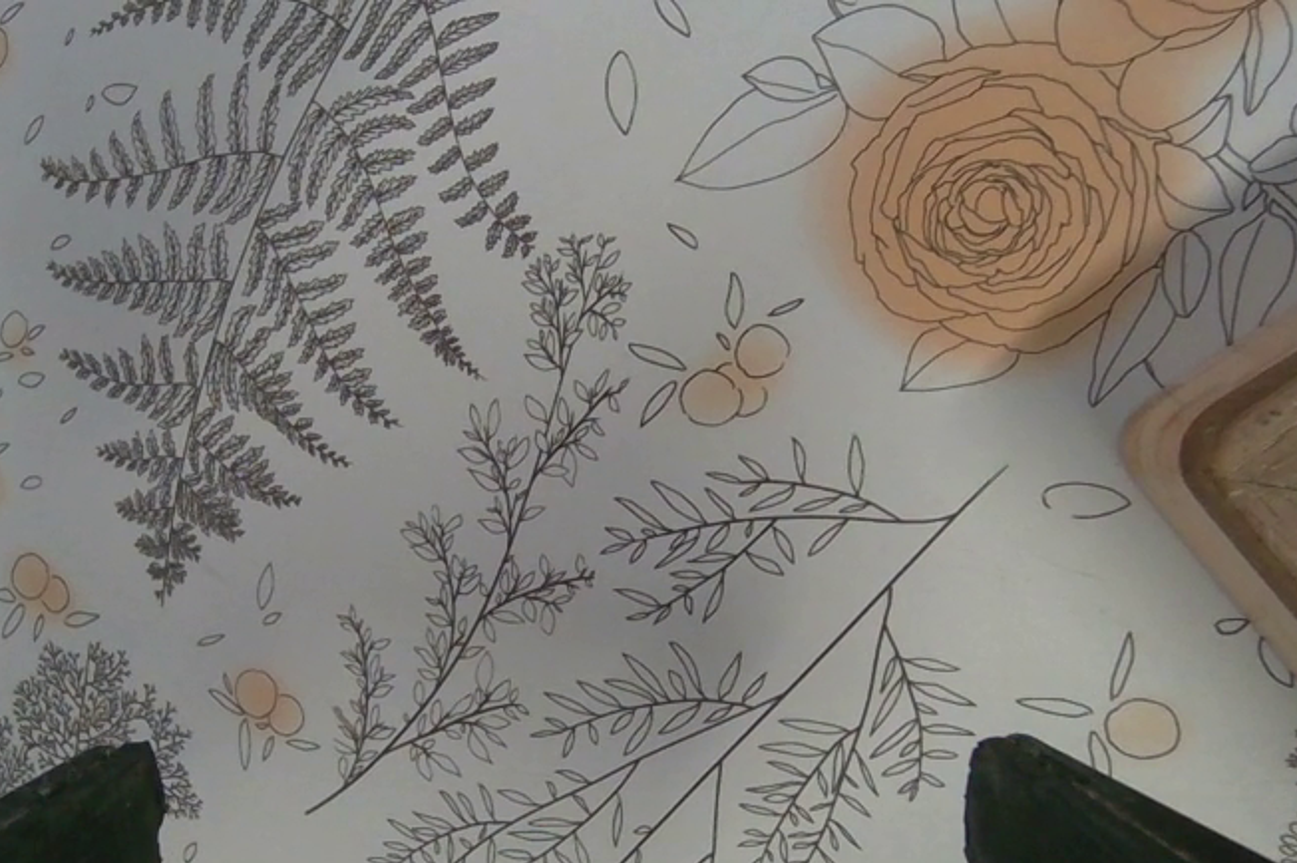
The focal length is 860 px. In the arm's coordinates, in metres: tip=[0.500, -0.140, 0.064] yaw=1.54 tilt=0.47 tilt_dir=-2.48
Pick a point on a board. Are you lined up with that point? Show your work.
Board: at (1256, 442)
Going straight down, the gripper lands at: (652, 658)
Offset right in the image ≈ 0.072 m
Offset up in the image ≈ 0.036 m
Image right, in the arm's axes = (cos(yaw), sin(yaw)) = (cos(1.54), sin(1.54)) = (0.031, 1.000)
Image up, in the arm's axes = (-sin(yaw), cos(yaw)) = (-1.000, 0.031)
Move = offset right · image right + offset up · image up = 0.072 · (0.031, 1.000) + 0.036 · (-1.000, 0.031) = (-0.034, 0.073) m
Goal = tip + move = (0.500, -0.140) + (-0.034, 0.073) = (0.466, -0.067) m
Length of the move = √((-0.034)² + 0.073²) = 0.081 m
Lined up (within 0.02 m)? 0.081 ≥ 0.02, so no
